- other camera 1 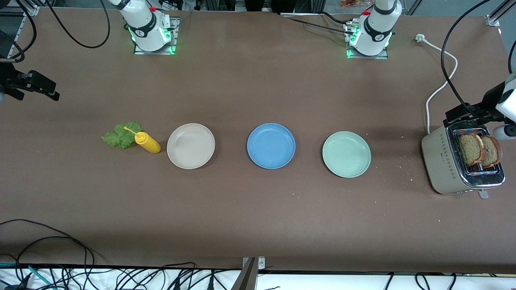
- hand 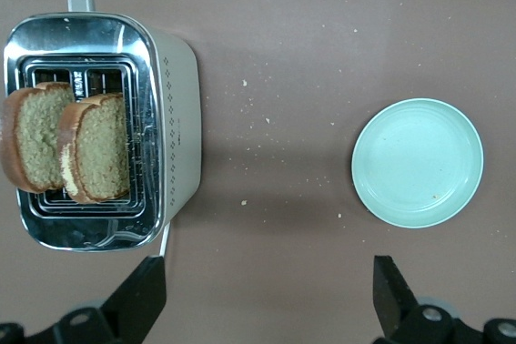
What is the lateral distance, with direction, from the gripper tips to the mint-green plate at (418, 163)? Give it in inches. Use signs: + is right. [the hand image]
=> +8.0
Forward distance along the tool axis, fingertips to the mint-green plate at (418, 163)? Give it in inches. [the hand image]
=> 15.0
